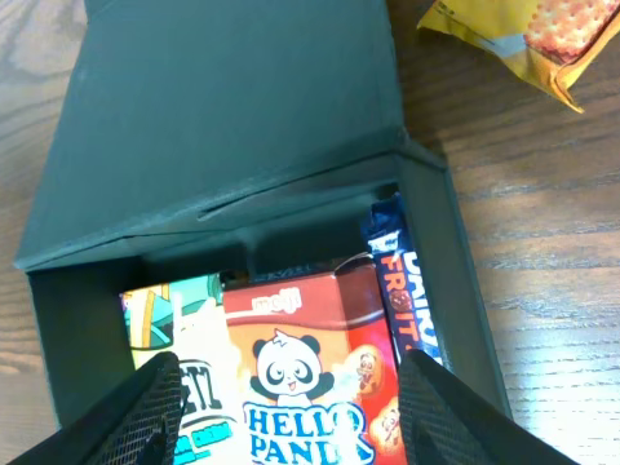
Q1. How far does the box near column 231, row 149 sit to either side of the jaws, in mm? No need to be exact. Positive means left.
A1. 19

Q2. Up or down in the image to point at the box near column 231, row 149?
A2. up

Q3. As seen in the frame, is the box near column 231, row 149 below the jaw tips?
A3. no

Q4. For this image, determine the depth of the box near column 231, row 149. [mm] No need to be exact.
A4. 152

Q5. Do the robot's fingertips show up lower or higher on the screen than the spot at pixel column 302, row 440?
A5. higher

